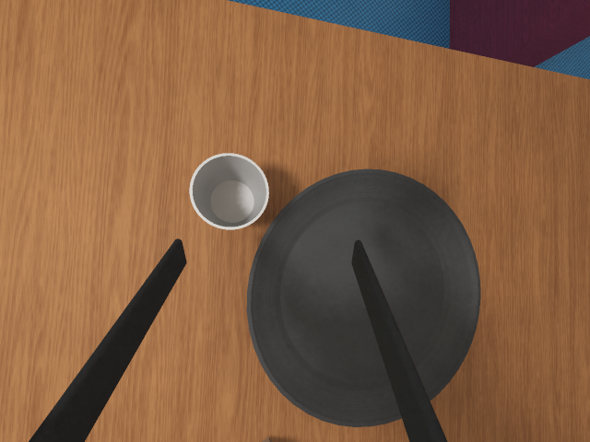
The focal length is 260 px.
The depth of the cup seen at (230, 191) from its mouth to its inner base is 2.2 in.
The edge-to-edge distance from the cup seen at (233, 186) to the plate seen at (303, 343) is 0.5 in.
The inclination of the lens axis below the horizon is 78 deg.
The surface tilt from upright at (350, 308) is 90 deg.
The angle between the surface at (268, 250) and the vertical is 59 deg.
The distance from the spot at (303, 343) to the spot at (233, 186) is 5.6 in.
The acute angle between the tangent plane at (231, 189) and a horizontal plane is 0 deg.
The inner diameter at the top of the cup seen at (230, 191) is 1.7 in.
